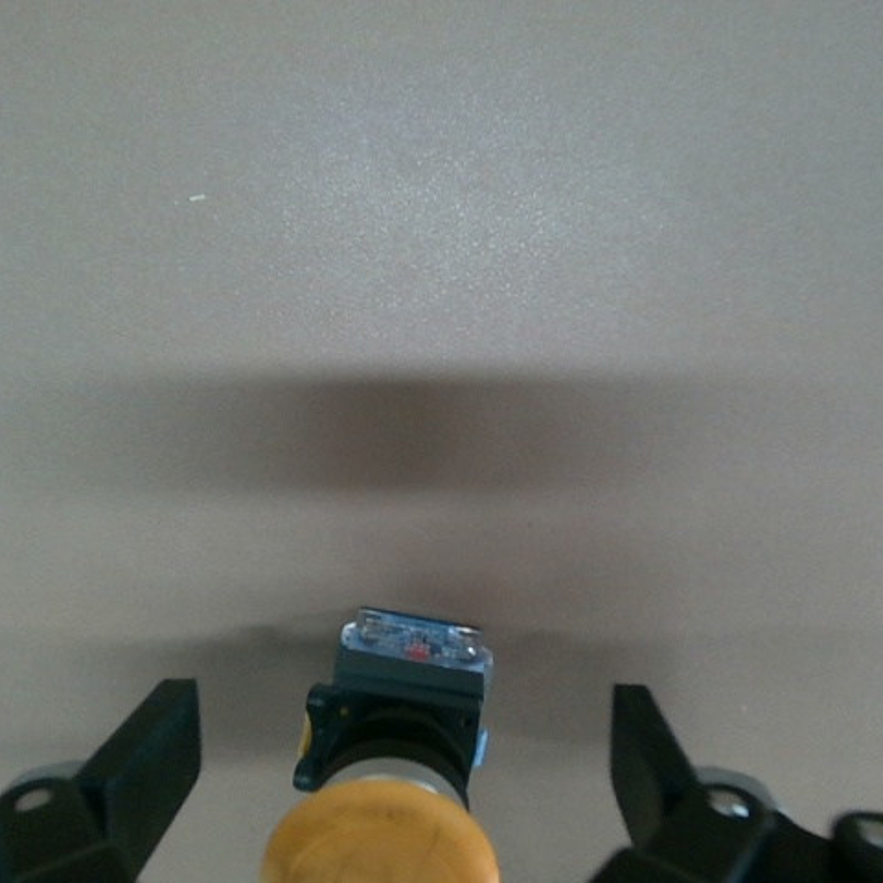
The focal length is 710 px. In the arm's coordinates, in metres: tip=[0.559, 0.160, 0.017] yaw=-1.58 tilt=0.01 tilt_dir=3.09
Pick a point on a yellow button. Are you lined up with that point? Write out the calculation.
Yellow button: pixel (389, 839)
Spot straight below the gripper: (412, 703)
Error right in the image ≈ 0.000 m
Error up in the image ≈ 0.007 m (as if seen from straight overhead; perspective puts the point's pixel below the landing spot)
Image right, in the arm's axes = (cos(yaw), sin(yaw)) = (cos(-1.58), sin(-1.58)) = (-0.009, -1.000)
Image up, in the arm's axes = (-sin(yaw), cos(yaw)) = (1.000, -0.009)
Move = error right × image right + error up × image up = 0.000 × (-0.009, -1.000) + 0.007 × (1.000, -0.009) = (0.007, 0.000) m
Goal = tip + move = (0.559, 0.160) + (0.007, 0.000) = (0.566, 0.160) m
Distance to move = √(0.007² + 0.000²) = 0.007 m
Lined up (within 0.02 m)? 0.007 < 0.02, so yes
